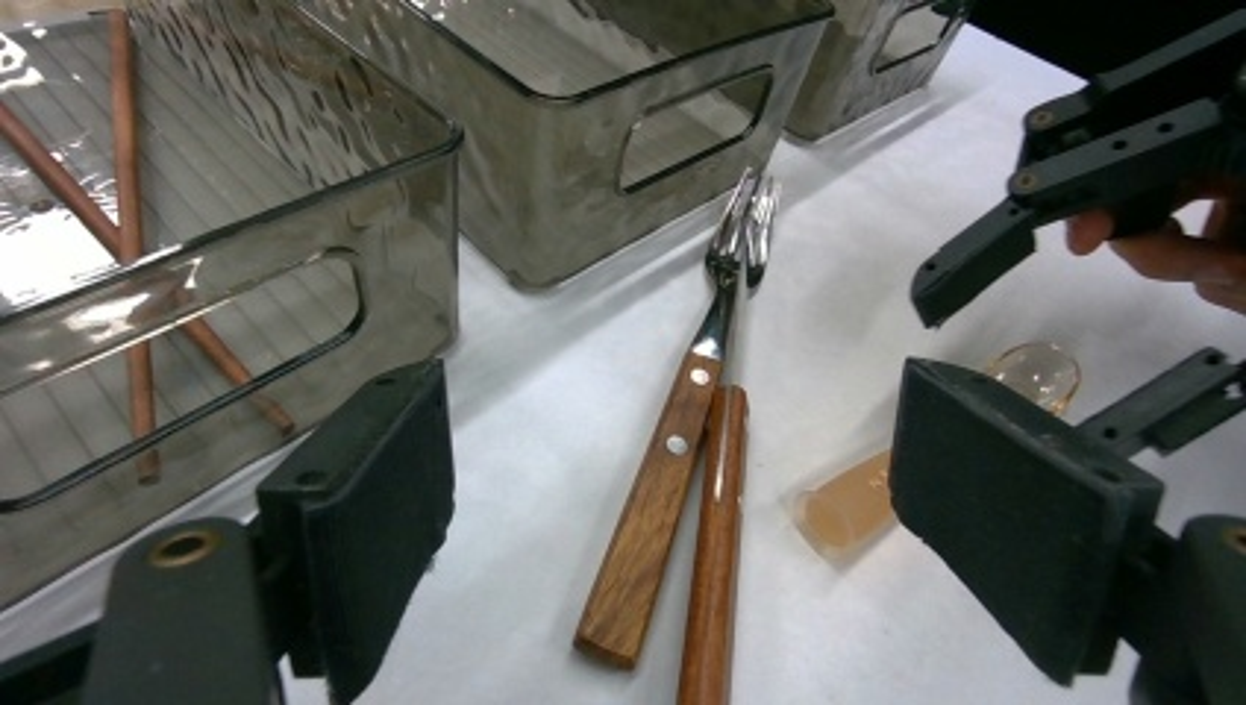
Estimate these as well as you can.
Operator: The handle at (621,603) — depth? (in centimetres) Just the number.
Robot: 15.6
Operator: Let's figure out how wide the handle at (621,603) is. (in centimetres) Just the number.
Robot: 1.4
